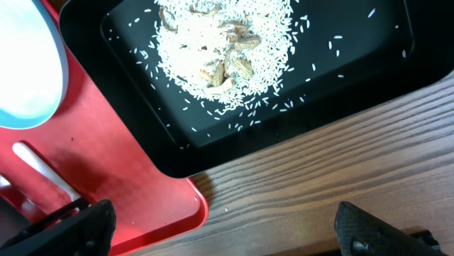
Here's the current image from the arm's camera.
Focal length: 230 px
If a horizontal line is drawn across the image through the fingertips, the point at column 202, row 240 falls below it.
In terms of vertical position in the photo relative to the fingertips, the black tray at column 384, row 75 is further up.
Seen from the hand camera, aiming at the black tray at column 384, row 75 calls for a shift up.
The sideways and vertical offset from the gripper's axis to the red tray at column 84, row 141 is 18 centimeters left and 7 centimeters down.
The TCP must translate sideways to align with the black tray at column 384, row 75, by 14 centimeters right.
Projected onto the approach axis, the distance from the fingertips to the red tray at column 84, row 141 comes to 19 centimeters.
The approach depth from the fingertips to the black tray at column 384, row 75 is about 13 centimeters.
